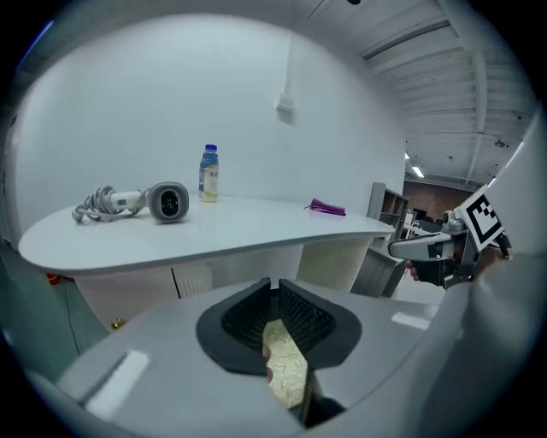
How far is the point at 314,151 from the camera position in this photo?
0.78 meters

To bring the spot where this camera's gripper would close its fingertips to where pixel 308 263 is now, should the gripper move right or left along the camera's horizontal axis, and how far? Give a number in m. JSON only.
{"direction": "right", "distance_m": 0.149}

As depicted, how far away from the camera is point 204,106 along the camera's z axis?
50.0 centimetres

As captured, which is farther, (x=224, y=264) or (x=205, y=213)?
(x=224, y=264)

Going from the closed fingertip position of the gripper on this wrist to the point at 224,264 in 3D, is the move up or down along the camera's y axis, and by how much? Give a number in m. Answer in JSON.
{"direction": "down", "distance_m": 0.241}

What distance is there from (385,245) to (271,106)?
1.72 m

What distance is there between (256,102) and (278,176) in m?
0.45

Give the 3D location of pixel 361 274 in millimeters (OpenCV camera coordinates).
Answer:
(953, 622, 1180)

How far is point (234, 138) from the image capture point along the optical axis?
0.60m

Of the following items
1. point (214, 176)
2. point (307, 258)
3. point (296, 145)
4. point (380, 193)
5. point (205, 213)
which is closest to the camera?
point (205, 213)

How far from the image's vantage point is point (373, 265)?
1.05 metres

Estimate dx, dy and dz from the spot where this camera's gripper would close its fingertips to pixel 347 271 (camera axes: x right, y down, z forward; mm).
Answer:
(301, 174, 363)

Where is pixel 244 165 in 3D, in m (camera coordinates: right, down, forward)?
(-0.157, -0.278, 0.659)

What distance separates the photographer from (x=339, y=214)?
0.53 m

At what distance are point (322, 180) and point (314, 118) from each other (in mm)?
432

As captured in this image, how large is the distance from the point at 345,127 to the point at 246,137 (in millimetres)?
784

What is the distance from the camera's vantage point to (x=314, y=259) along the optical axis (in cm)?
52.2

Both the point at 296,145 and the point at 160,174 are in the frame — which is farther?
the point at 296,145

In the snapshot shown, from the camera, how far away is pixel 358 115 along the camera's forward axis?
82.8 cm

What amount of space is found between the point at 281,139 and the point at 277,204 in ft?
1.35

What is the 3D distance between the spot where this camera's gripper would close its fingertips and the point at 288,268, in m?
0.87

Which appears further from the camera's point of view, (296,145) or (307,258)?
(296,145)

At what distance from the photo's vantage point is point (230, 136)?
59.4cm

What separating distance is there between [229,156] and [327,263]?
68.8 centimetres

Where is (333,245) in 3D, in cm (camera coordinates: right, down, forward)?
(22.8, 10.9, 45.5)

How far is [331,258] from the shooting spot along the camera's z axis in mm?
469

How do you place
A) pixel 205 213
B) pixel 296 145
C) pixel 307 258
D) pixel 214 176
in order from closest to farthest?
pixel 205 213, pixel 214 176, pixel 307 258, pixel 296 145
